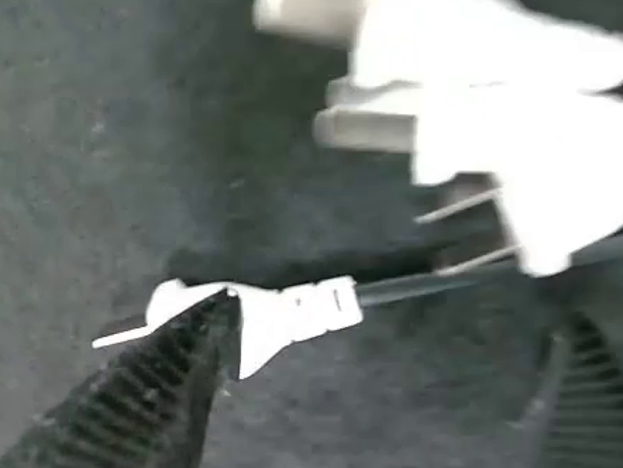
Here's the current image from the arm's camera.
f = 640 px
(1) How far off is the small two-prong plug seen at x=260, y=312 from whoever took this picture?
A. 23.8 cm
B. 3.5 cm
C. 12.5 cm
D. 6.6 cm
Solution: C.
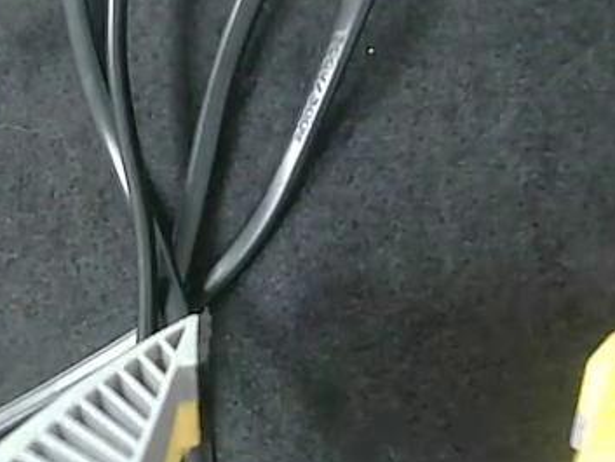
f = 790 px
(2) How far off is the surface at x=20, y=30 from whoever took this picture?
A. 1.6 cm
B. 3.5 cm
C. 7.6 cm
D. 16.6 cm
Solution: D.
